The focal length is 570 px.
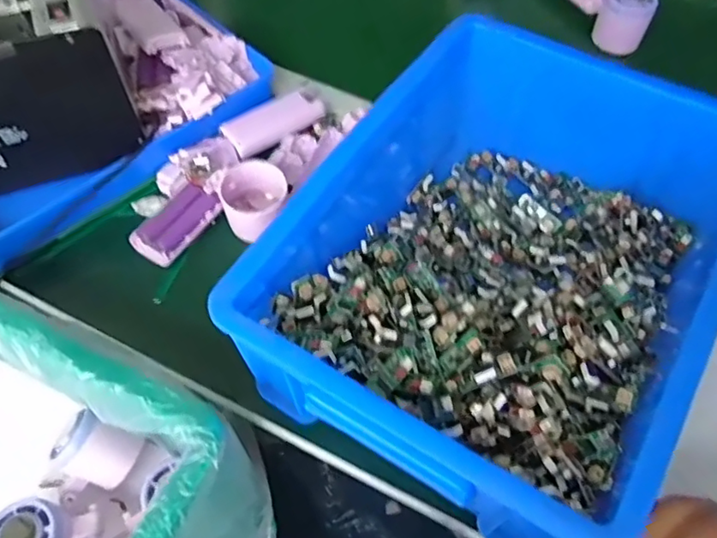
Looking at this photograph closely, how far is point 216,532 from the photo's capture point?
40.2 centimetres

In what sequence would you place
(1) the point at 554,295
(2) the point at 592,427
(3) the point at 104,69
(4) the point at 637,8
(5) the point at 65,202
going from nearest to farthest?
(2) the point at 592,427 → (1) the point at 554,295 → (3) the point at 104,69 → (5) the point at 65,202 → (4) the point at 637,8

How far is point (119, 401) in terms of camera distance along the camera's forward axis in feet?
1.212

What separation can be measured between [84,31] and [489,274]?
0.345m

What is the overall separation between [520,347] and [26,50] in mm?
408

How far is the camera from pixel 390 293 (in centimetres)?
39.3

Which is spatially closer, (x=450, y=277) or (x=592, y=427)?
(x=592, y=427)

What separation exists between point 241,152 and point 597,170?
326mm

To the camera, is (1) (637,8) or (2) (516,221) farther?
(1) (637,8)

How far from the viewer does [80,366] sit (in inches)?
14.78

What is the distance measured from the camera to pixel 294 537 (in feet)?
3.307

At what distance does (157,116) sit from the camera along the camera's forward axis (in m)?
0.533

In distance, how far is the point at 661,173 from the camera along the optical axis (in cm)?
45.5

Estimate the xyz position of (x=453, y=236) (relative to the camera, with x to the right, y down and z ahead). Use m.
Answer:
(0.081, -0.026, 0.478)

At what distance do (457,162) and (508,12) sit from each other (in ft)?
1.074

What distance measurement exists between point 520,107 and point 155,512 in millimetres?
426

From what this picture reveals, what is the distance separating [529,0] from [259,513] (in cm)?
67.8

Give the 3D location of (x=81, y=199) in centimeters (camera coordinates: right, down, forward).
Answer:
(-24.3, -6.0, 51.7)

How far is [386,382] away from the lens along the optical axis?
0.340 meters

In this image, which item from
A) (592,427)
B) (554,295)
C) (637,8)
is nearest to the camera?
(592,427)

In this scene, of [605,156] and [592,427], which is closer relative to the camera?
[592,427]

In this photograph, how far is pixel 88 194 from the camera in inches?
20.39

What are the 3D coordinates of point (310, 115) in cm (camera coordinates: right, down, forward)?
(-4.6, -14.9, 57.1)
